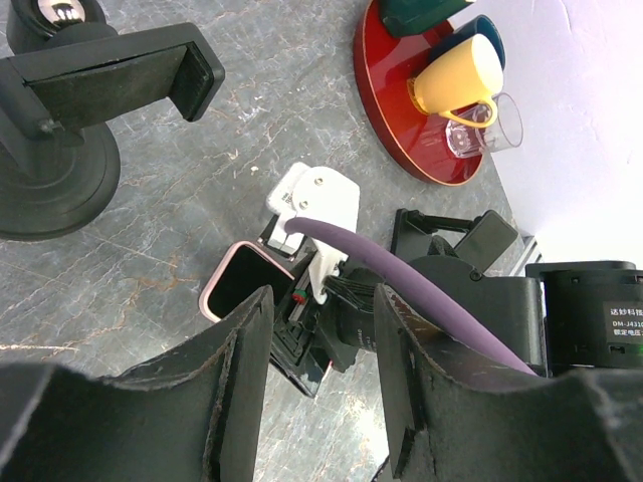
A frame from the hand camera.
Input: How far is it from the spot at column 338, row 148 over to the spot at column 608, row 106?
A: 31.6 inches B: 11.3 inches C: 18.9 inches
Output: C
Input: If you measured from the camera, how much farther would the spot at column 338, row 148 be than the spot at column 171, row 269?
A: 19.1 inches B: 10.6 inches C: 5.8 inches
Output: C
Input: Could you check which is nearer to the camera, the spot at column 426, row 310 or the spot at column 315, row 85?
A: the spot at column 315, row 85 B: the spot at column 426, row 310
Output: B
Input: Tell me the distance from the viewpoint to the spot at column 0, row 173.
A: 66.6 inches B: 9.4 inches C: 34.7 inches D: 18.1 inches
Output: B
